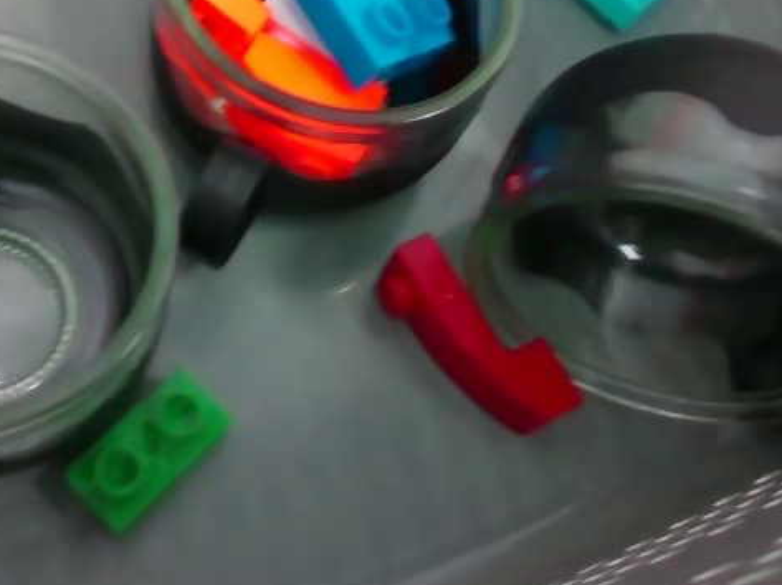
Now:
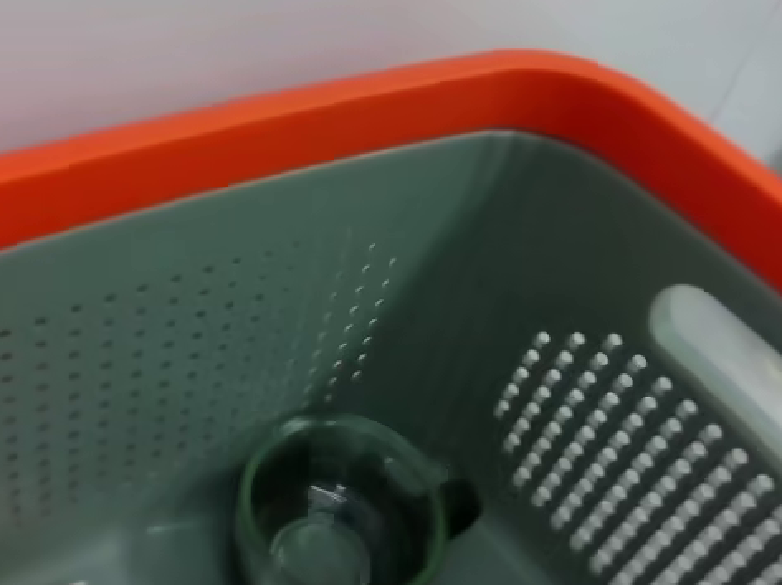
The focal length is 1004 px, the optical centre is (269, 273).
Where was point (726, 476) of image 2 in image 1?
out of view
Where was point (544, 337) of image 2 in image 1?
out of view
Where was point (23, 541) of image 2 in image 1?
out of view
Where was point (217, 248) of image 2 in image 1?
out of view
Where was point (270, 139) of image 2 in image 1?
out of view
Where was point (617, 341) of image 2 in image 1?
out of view
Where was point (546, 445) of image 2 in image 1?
out of view
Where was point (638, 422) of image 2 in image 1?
out of view
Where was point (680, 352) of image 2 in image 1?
out of view
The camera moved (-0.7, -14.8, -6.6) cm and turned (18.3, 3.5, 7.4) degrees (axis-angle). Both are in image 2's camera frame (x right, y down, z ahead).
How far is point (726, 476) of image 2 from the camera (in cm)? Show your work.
Same point in image 1: out of view, so can't triangulate
Estimated depth ≈ 30.8 cm
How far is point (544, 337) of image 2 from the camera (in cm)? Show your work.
Same point in image 1: out of view, so can't triangulate
Estimated depth ≈ 34.8 cm
